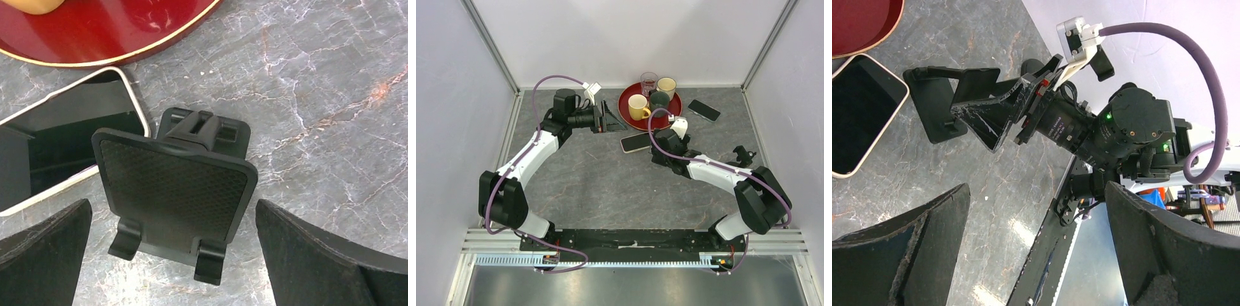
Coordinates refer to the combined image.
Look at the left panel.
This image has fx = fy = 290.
> gap between jaw tips and the black phone stand seen at 178,191, in millimetres? Digits only.
21
